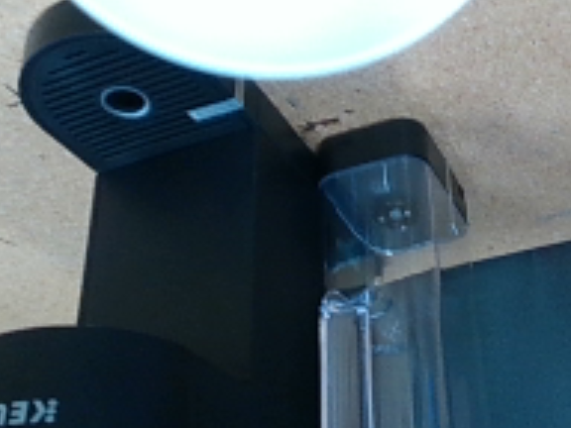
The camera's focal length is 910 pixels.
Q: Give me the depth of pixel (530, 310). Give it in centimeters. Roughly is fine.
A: 71 centimeters
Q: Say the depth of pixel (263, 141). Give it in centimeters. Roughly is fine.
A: 55 centimeters
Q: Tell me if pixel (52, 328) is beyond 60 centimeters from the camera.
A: no
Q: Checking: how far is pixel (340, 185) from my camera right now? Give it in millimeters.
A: 590 millimeters
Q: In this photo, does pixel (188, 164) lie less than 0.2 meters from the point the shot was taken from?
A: no
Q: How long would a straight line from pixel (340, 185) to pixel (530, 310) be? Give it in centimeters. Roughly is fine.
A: 22 centimeters
